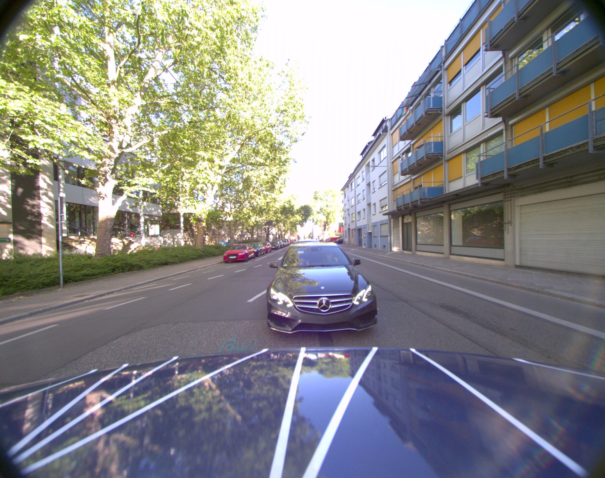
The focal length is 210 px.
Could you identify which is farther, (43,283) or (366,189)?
(366,189)

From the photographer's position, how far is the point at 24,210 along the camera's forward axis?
12.7m

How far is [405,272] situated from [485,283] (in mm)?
3135

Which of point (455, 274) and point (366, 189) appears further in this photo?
point (366, 189)

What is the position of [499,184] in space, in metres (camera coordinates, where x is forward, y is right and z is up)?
(8.37, 7.71, 2.24)

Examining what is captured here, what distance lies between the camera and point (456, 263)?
39.3 feet

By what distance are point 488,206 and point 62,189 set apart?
27.1 metres

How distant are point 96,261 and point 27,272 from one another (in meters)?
2.51

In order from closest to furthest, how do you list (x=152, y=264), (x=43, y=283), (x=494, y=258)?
1. (x=43, y=283)
2. (x=494, y=258)
3. (x=152, y=264)

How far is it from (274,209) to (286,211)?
4.13 metres

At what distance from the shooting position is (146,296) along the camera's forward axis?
23.3ft

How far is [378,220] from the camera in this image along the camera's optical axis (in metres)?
25.4

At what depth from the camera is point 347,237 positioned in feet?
149

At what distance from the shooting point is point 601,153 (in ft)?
17.3

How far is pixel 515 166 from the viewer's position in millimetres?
7334

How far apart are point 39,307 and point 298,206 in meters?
49.4

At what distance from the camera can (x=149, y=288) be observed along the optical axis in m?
8.55

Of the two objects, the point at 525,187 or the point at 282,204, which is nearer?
the point at 525,187

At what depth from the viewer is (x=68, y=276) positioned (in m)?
7.95

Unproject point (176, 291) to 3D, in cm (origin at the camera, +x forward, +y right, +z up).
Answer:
(747, -449, -177)

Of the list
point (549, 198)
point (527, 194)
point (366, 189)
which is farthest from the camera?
point (366, 189)

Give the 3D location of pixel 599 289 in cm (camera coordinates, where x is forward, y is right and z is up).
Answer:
(587, 816, -134)

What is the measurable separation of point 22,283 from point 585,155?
54.6ft
